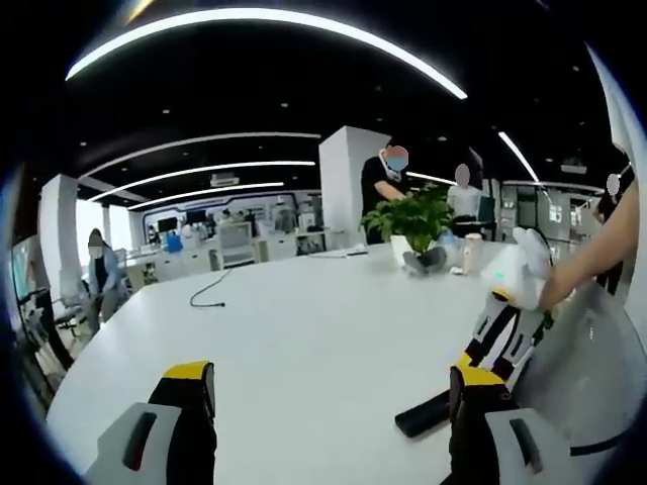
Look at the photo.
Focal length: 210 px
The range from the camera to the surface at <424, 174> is 429 centimeters.
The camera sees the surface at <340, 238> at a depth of 355 centimeters.
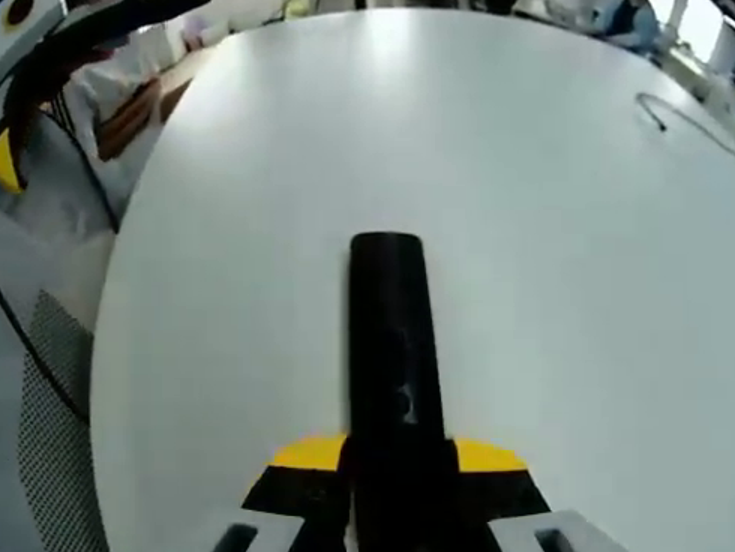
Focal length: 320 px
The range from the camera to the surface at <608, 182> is 20 centimeters.
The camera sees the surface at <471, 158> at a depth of 21 centimeters.
